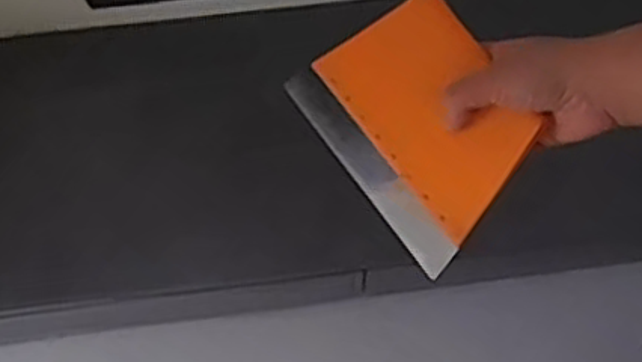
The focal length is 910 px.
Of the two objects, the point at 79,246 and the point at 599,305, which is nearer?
the point at 79,246

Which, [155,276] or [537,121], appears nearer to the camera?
[537,121]

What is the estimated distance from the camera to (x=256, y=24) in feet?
3.951

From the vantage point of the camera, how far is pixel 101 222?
4.077 ft

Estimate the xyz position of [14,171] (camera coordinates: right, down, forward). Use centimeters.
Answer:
(-39.4, -1.4, 120.3)

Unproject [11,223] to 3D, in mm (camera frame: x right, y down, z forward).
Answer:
(-399, 54, 1208)

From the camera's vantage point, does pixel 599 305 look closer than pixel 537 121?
No

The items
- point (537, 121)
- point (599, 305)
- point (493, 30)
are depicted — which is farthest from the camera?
point (599, 305)

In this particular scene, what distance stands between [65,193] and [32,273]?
11.1 centimetres

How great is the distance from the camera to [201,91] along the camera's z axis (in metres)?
1.230

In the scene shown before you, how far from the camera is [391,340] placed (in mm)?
1462

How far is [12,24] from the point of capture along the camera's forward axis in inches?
46.01

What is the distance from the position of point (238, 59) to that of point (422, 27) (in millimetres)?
651

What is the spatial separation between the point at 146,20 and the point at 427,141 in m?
0.676

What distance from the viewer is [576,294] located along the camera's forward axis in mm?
1382

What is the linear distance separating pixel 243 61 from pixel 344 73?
24.00 inches

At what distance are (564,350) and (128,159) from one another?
72.7 centimetres

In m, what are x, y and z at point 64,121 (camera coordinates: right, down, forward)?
(-0.334, -0.079, 1.209)

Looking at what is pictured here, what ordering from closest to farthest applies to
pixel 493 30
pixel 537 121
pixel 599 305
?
1. pixel 537 121
2. pixel 493 30
3. pixel 599 305

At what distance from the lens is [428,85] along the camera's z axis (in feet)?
1.962

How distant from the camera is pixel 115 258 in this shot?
4.102 feet

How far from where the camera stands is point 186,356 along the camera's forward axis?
1418 mm

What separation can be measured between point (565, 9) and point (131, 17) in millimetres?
573
